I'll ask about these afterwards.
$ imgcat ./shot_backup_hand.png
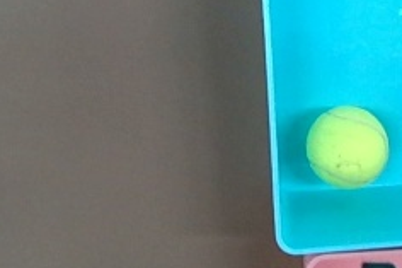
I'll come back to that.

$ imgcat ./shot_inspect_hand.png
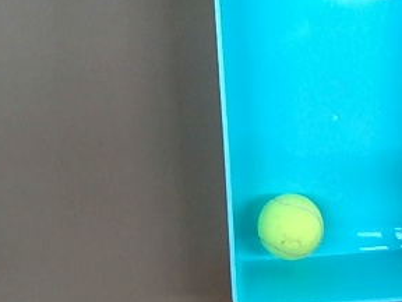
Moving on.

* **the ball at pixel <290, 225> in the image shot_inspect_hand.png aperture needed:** 6 centimetres
